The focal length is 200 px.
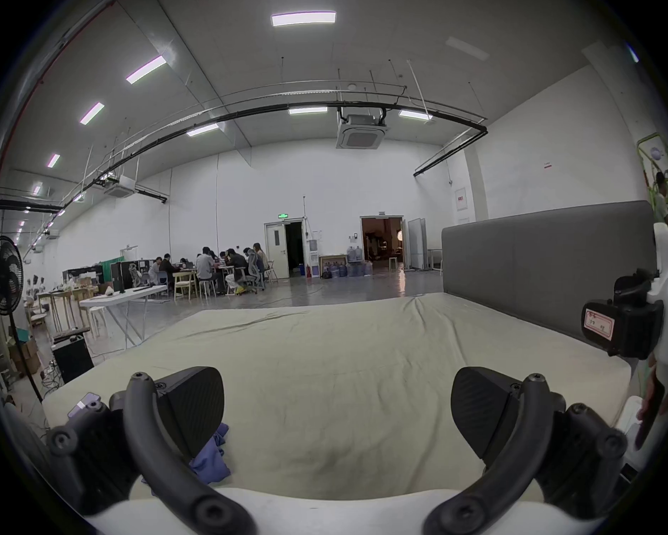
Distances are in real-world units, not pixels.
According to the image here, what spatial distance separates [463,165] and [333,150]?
509.1 cm

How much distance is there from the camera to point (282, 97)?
4.11m

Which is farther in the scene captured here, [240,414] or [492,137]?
[492,137]

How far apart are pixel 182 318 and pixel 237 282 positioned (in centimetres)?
189.9

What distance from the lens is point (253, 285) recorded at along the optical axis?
485.4 centimetres

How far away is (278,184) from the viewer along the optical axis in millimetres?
6853

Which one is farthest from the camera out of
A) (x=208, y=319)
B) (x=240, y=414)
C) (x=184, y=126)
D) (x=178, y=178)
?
(x=178, y=178)

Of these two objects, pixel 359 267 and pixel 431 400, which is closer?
pixel 431 400

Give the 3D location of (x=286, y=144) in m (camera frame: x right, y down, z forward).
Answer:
(-1.807, -4.699, 6.719)

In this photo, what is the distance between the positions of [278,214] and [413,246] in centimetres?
497.3

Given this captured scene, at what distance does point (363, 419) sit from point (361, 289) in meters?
4.20

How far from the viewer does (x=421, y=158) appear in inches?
281.12

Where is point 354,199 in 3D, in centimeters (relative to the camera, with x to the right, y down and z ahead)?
(73.1, -249.8, 711.2)

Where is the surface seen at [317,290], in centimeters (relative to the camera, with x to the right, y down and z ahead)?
(-39.2, 55.2, 487.4)

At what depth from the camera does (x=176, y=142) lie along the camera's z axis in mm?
4856

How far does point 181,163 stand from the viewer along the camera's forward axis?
20.602ft

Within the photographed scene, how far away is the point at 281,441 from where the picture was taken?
1.019 ft

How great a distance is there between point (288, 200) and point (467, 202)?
22.252 feet

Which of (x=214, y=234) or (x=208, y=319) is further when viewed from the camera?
(x=214, y=234)

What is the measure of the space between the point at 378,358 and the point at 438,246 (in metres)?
7.98

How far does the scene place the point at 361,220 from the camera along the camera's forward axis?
7.19 m

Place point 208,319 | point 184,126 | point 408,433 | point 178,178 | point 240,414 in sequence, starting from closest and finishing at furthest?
point 408,433, point 240,414, point 208,319, point 184,126, point 178,178

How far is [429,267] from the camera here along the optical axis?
6.84 meters
